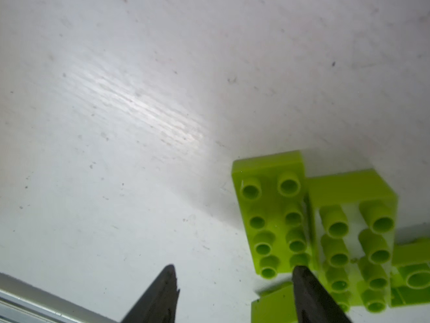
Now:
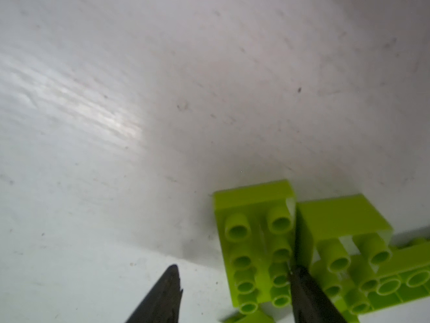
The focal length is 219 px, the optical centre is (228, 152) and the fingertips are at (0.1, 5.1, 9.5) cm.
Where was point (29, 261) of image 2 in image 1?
[111, 206]
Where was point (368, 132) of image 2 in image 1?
[404, 106]
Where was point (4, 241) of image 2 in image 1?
[97, 186]
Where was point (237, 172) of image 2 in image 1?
[275, 141]
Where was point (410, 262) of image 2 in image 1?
out of view
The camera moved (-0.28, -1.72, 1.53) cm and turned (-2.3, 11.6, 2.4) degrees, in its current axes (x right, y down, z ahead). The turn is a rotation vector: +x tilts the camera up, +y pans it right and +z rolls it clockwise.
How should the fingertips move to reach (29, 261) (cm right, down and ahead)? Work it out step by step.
In image 1: (111, 206)
Lens distortion: small
Corrected for the turn = (111, 206) rotated by (2.3, -11.6, -2.4) degrees = (51, 210)
Shift in y = 210 - 261 = -51 px
Pixels from centre = 210 - 152 = 58 px
Depth = (focal length * move down - pixels from centre * move ahead) / shift = (219 * (-1.72) - 58 * 1.53) / (-51) = (-376.68 - 88.74) / (-51) = -465.42 / (-51) = 9.1 cm
Right of the camera ~ -8.4 cm
Down from the camera ~ 4.2 cm
From the fingertips = (right, down, depth) - fingertips = (-8.4, 4.2, 9.1) - (0.1, 5.1, 9.5) = (-8.5, -0.9, -0.4) cm
Between the fingers? no
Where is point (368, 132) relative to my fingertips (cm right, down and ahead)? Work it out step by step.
In image 1: (404, 106)
Lens distortion: small
Corrected for the turn = (404, 106) rotated by (2.3, -11.6, -2.4) degrees = (340, 97)
Shift in y = 97 - 132 = -35 px
Pixels from centre = 97 - 152 = -55 px
Depth = (focal length * move down - pixels from centre * move ahead) / shift = (219 * (-1.72) - (-55) * 1.53) / (-35) = (-376.68 - (-84.15)) / (-35) = -292.53 / (-35) = 8.4 cm
Right of the camera = (x - centre x) * depth / focal length = (368 - 228) * 8.4 / 219 = 5.4 cm
Down from the camera = (y - centre y) * depth / focal length = (132 - 152) * 8.4 / 219 = -0.8 cm
From the fingertips = (right, down, depth) - fingertips = (5.4, -0.8, 8.4) - (0.1, 5.1, 9.5) = (5.3, -5.9, -1.1) cm
Between the fingers? no
